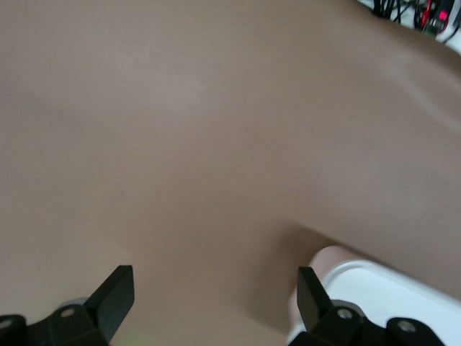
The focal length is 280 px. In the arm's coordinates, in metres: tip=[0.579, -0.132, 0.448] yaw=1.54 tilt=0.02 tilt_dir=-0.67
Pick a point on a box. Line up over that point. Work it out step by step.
Box: pixel (374, 287)
Spot straight below the gripper: (231, 182)
Error right in the picture ≈ 0.246 m
Error up in the picture ≈ -0.168 m
Picture right, in the arm's axes = (cos(yaw), sin(yaw)) = (cos(1.54), sin(1.54)) = (0.031, 1.000)
Picture up, in the arm's axes = (-sin(yaw), cos(yaw)) = (-1.000, 0.031)
Move = error right · picture right + error up · picture up = 0.246 · (0.031, 1.000) + (-0.168) · (-1.000, 0.031) = (0.176, 0.241) m
Target = tip + move = (0.579, -0.132) + (0.176, 0.241) = (0.755, 0.109) m
Length of the move = √(0.176² + 0.241²) = 0.298 m
Lined up already (within 0.02 m)? 0.298 ≥ 0.02, so no
